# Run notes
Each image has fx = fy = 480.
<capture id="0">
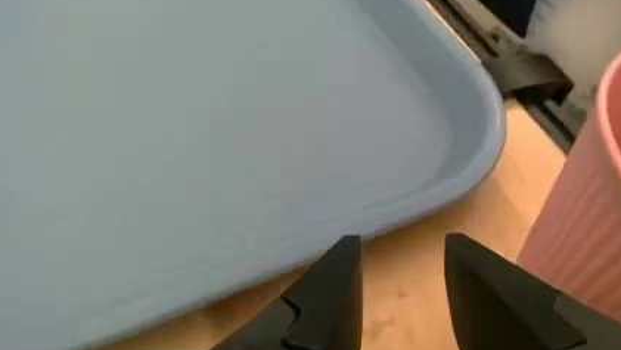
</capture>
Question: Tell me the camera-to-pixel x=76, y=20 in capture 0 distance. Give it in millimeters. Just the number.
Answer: 272

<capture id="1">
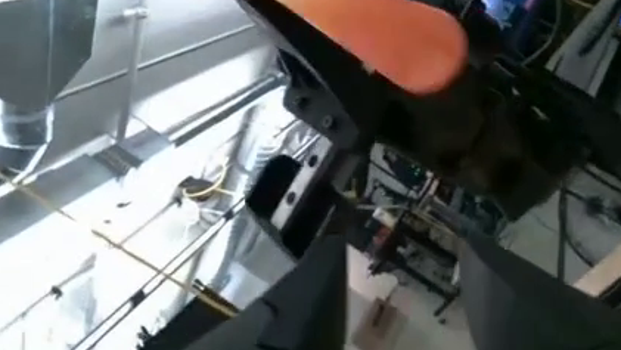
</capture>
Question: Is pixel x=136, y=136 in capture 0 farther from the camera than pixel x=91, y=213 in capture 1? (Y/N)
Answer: N

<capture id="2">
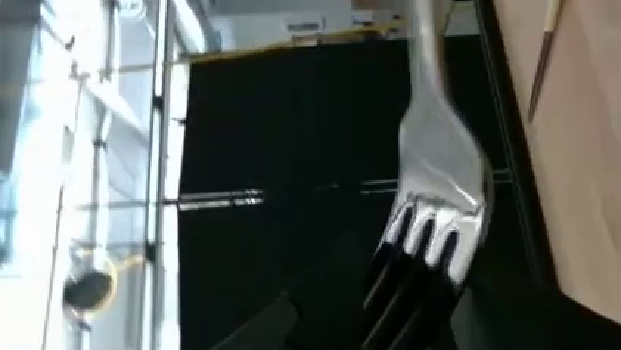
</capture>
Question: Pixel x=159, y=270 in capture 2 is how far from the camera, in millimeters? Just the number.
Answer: 3694

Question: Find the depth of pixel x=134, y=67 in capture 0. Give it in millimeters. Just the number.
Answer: 254

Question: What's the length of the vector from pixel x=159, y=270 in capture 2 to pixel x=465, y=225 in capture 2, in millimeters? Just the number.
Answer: 3842

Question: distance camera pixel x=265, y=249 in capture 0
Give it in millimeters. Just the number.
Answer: 195

